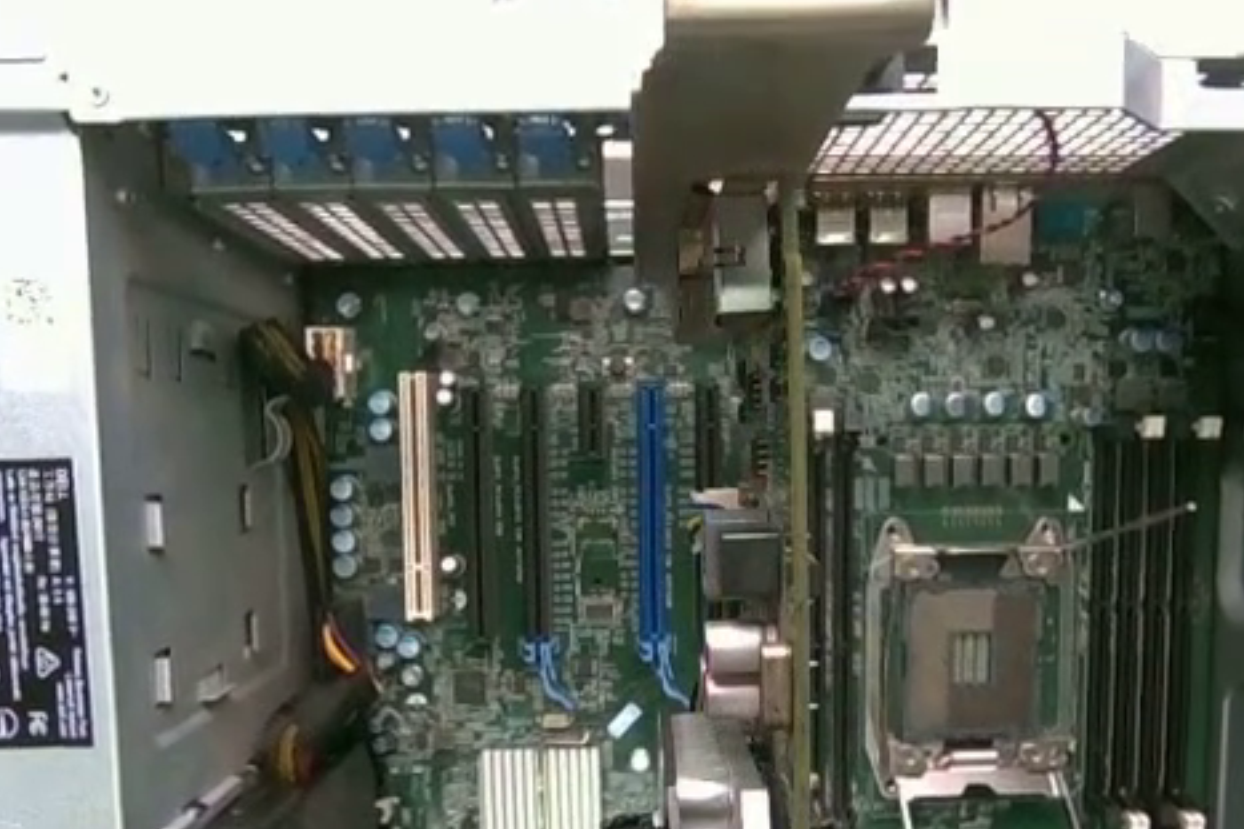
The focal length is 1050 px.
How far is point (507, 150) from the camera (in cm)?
25.8
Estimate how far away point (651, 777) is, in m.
0.385
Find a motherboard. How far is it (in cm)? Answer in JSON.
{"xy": [1008, 385], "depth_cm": 37.7}
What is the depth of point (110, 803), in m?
0.236
